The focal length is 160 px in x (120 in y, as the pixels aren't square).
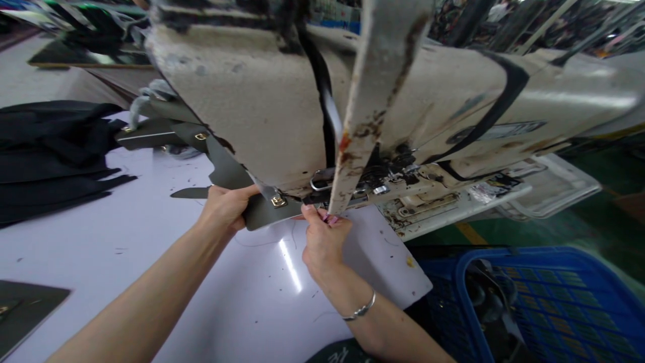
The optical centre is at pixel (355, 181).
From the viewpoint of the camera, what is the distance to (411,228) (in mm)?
424

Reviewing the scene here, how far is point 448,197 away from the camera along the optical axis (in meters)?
0.487

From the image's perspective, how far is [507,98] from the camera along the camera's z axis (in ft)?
0.320

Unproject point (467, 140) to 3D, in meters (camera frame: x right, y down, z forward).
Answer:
(0.094, -0.046, 0.133)

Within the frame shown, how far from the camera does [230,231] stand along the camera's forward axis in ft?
0.738

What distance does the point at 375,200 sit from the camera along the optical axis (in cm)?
31.4

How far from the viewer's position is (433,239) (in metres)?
1.181

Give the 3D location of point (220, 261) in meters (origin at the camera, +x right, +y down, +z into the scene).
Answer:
(-0.272, 0.213, 0.316)

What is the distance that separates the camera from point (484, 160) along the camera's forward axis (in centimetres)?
24.4

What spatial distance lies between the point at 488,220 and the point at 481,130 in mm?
1704

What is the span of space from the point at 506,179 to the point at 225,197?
828mm

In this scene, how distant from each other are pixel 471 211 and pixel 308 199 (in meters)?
0.534

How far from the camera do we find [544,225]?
1.580 meters

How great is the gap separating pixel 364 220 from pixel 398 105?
373 mm

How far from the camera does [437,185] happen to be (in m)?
0.343

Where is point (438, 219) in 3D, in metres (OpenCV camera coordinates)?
(0.237, 0.146, 0.457)

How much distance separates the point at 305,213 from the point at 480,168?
0.300 metres
